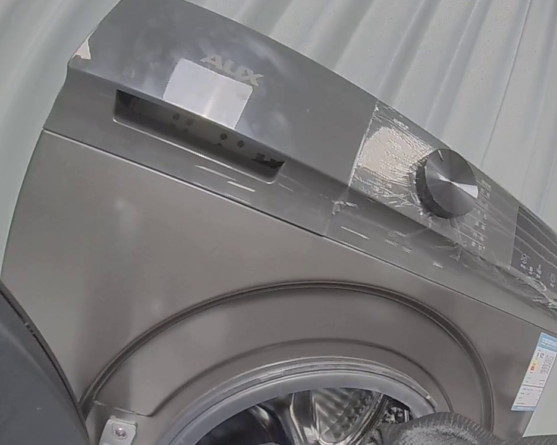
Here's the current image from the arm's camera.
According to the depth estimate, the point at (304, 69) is 227 millimeters from the camera.
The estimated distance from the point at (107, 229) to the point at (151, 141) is 62 millimeters.
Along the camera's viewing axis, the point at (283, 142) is 210 millimeters out.
